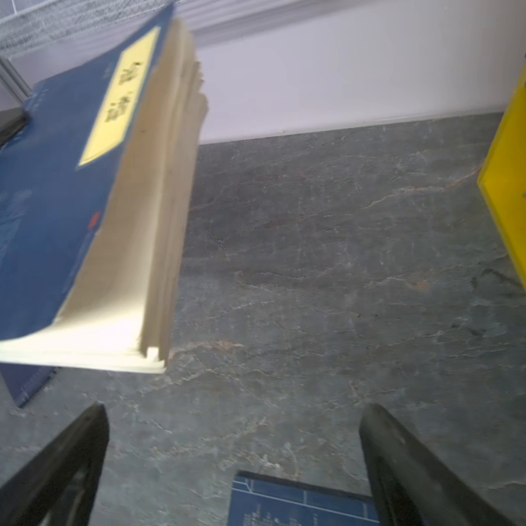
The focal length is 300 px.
Still short of the held book @ (26, 218) after the jaws advance 10 cm straight ahead?
1. Yes
2. No
Answer: 2. No
Is the held book @ (26, 218) on the gripper's right or left side?
1. left
2. right
Answer: 1. left
